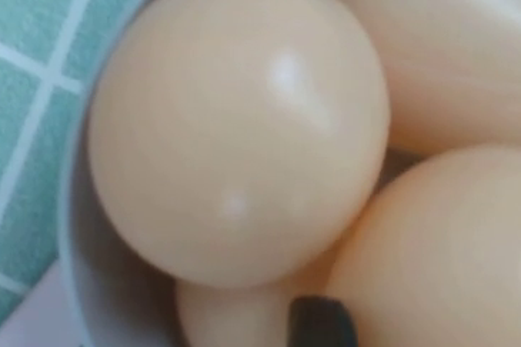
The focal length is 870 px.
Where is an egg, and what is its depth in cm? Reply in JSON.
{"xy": [243, 122], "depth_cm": 11.1}
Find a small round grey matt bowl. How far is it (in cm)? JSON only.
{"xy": [113, 323], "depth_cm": 15.1}
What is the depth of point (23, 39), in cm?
17.8
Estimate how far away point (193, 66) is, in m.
0.113
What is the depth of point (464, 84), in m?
0.132
